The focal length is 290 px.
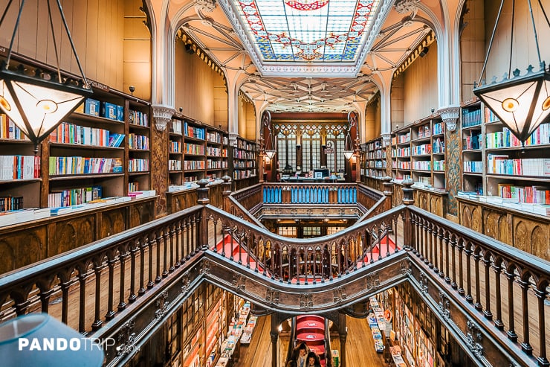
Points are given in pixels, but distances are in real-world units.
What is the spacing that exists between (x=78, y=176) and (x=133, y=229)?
173cm

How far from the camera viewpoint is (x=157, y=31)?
5.32 meters

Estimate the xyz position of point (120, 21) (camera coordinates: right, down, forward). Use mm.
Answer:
(-2796, -2924, 5262)

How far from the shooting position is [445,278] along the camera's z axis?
292cm

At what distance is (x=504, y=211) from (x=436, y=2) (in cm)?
407

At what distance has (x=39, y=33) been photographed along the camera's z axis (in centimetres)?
344

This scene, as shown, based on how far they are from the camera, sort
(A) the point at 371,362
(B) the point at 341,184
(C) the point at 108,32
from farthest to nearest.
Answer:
(B) the point at 341,184, (A) the point at 371,362, (C) the point at 108,32

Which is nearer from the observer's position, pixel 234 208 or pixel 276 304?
pixel 276 304

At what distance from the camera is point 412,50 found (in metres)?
7.89

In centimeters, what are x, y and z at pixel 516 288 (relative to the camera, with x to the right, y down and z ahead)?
(268, 116, 322)

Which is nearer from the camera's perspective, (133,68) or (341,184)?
(133,68)

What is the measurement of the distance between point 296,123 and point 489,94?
15.0 meters

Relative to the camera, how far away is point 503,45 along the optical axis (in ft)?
16.7

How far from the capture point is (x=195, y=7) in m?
5.62

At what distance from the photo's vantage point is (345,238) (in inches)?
170

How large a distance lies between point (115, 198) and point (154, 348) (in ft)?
7.32

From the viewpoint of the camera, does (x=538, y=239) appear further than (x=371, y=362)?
No

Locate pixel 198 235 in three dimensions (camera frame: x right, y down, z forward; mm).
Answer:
(-1084, 740, 4129)

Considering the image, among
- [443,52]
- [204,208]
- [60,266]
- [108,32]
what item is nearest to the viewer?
[60,266]

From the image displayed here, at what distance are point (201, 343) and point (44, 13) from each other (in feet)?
19.4

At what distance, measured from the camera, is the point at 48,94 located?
1.98 metres

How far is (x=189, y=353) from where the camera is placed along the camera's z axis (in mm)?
5199

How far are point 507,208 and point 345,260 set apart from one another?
2426mm
